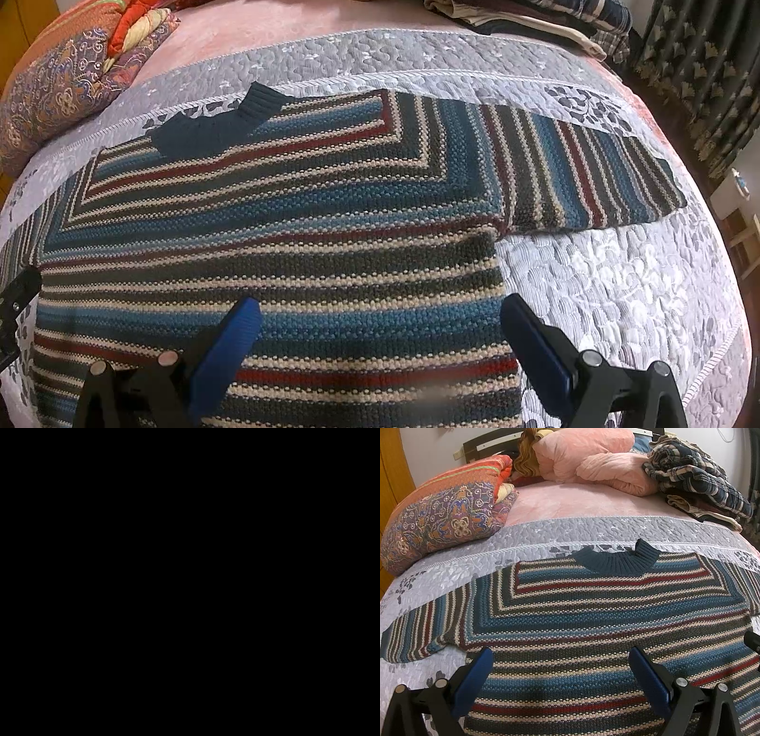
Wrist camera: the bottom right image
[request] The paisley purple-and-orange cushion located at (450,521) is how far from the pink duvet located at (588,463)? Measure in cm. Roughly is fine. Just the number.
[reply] 65
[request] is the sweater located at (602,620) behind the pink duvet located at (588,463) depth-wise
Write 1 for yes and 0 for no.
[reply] 0
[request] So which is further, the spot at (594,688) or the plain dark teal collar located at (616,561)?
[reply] plain dark teal collar located at (616,561)
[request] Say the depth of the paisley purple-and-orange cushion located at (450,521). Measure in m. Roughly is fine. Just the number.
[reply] 0.38
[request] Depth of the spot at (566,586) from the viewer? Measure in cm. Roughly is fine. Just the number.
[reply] 29
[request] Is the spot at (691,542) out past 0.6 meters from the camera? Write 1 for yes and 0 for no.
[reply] 0
